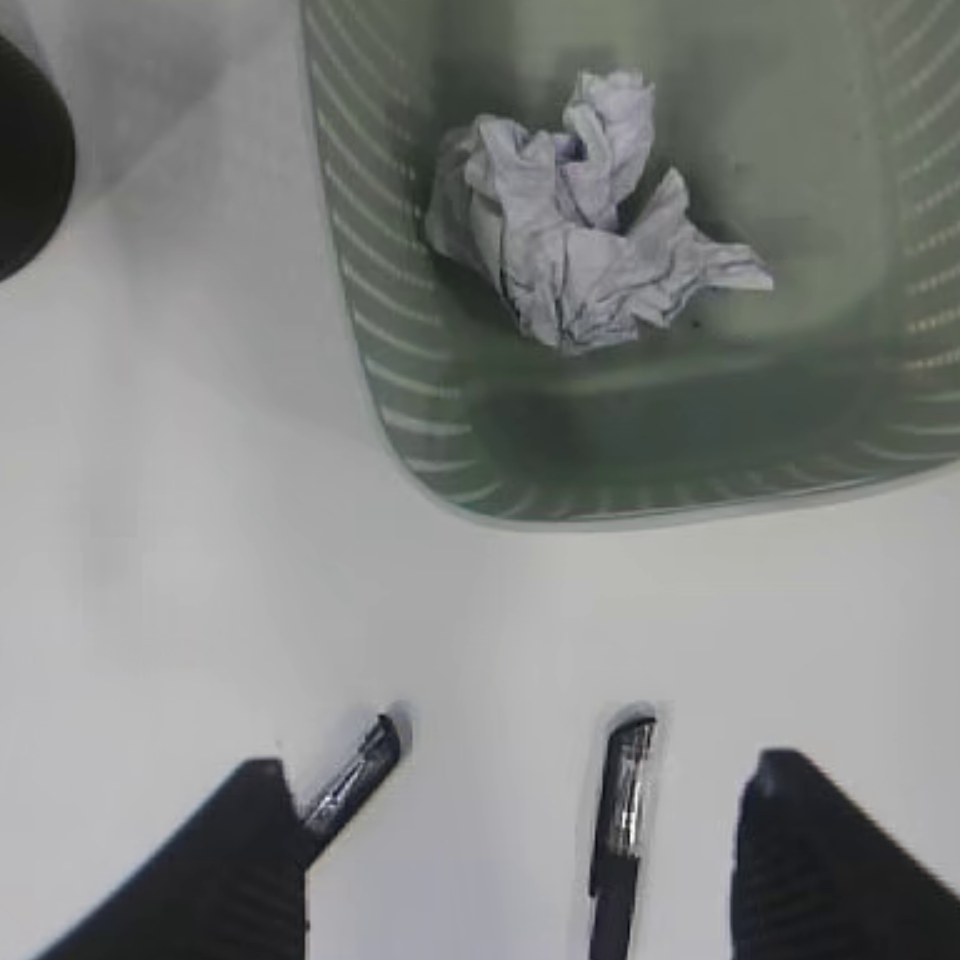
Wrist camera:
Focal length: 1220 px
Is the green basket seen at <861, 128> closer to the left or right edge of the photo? Right.
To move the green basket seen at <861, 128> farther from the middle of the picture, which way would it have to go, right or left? Right.
